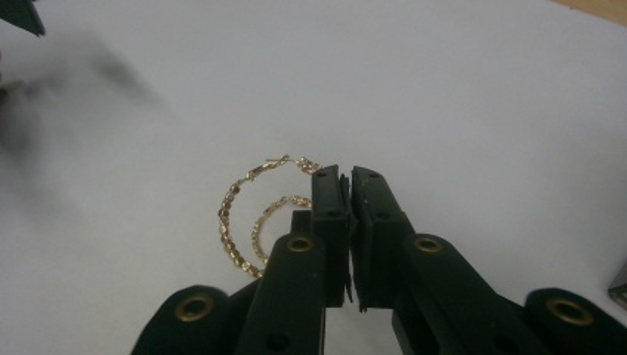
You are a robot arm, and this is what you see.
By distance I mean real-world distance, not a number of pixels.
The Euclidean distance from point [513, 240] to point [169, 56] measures 29.0 centimetres.
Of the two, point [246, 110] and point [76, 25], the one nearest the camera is point [246, 110].
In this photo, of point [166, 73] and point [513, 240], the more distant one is point [166, 73].
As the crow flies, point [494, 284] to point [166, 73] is 27.4 centimetres.
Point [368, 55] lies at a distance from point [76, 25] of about 28.9 centimetres.
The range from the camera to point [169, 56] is 27.7 centimetres.
